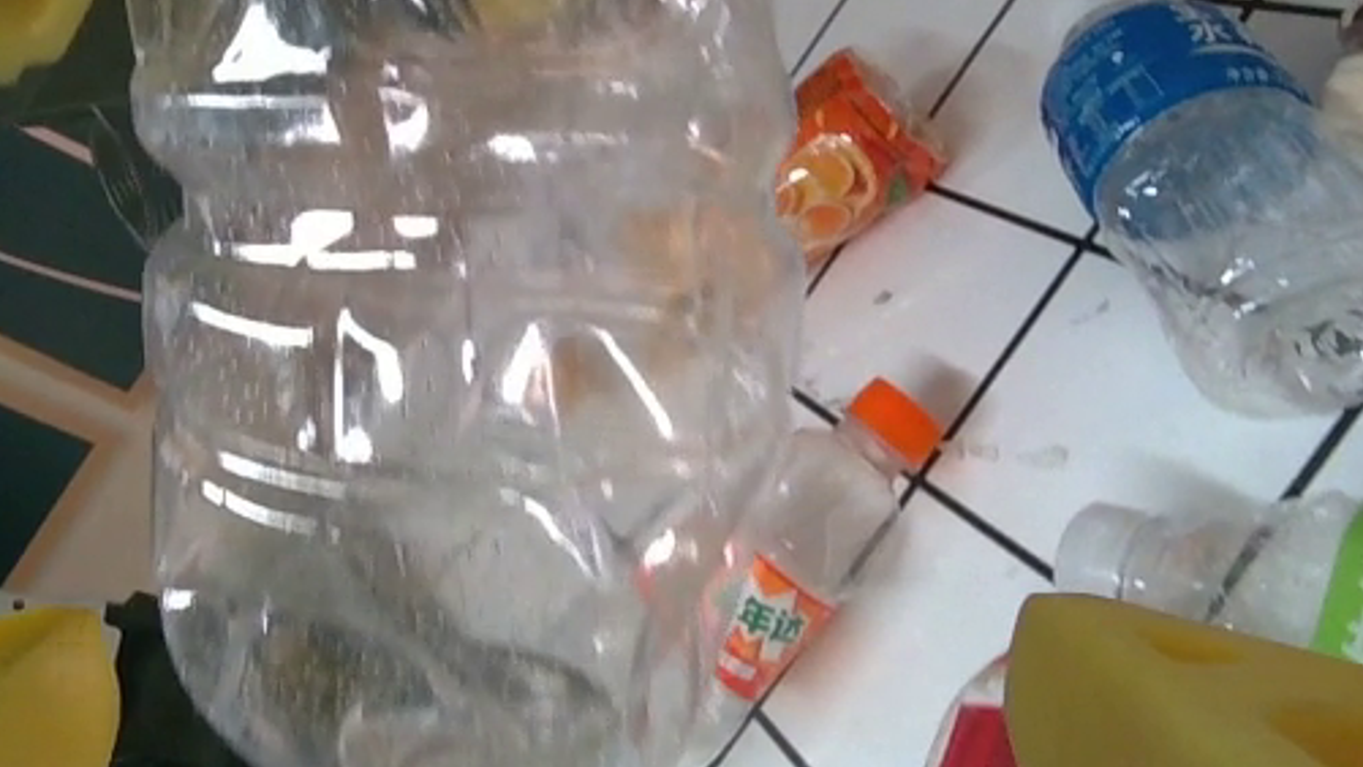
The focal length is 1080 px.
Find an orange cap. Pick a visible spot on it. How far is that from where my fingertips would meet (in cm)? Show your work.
Where the fingertips would meet: pixel (559, 658), depth ~ 9.3 cm
Orange cap: pixel (882, 406), depth ~ 36.1 cm
Forward = object depth - fingertip depth = 36.1 - 9.3 = 26.8 cm
Right of the fingertips ~ 11.5 cm
Down from the fingertips ~ 1.4 cm
Straight-line distance = sqrt(forward**2 + right**2 + down**2) = sqrt(26.8**2 + 11.5**2 + 1.4**2) = 29.2 cm
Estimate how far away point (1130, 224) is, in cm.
30.6
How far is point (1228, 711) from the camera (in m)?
0.07
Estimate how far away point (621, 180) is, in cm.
7.6
